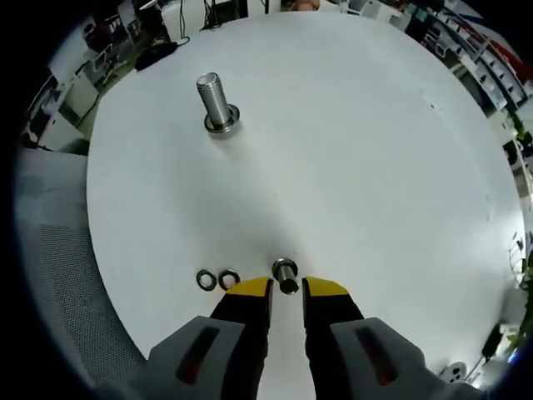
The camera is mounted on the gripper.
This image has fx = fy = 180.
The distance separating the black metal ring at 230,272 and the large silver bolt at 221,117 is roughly 13.4 cm.
